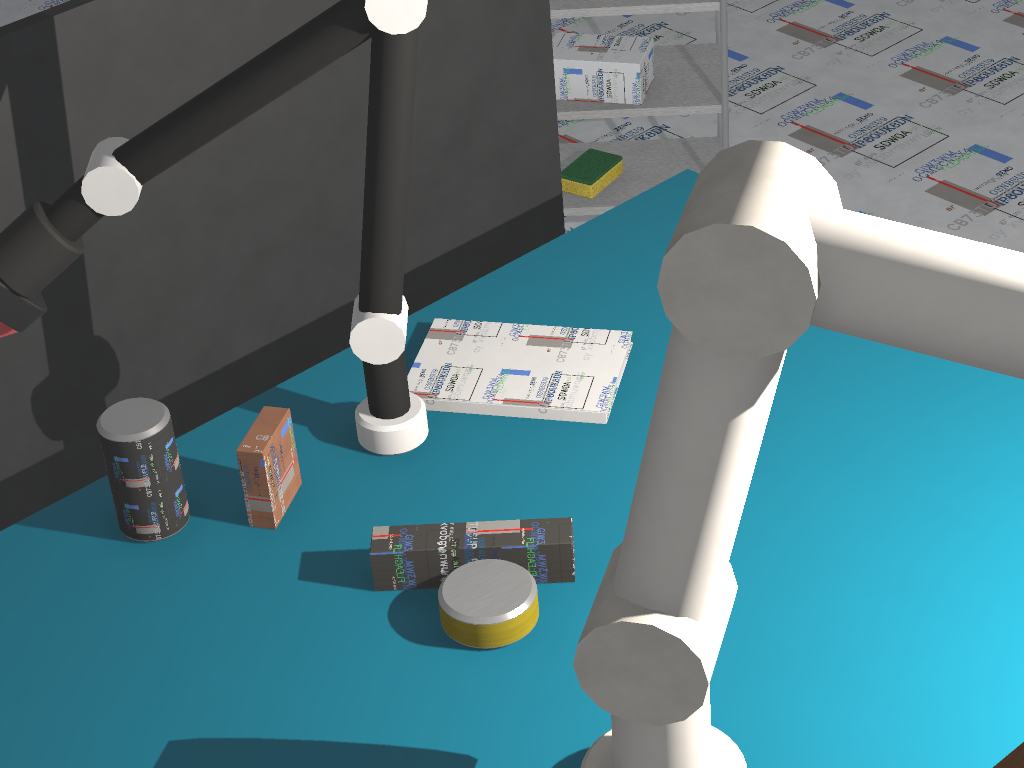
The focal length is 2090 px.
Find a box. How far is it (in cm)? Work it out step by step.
Position in the image: (468, 543)
Opposite edges: (371, 559), (573, 549)
Size in the image = sqrt((573 - 371)^2 + (559 - 549)^2) = 202 px
Real size ≈ 17.6 cm
Distance = focal length * real size / size in the image = 2090 * 17.6 / 202 = 182.1 cm
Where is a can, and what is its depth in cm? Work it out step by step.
Position in the image: (143, 469)
Opposite edges: (128, 399), (159, 539)
Size in the image = sqrt((159 - 128)^2 + (539 - 399)^2) = 143 px
Real size ≈ 13.3 cm
Distance = focal length * real size / size in the image = 2090 * 13.3 / 143 = 194.4 cm
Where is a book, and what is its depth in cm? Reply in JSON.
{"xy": [520, 370], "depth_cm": 209.4}
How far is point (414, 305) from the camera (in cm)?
256.6
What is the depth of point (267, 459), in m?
1.896
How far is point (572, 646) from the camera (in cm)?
177.1
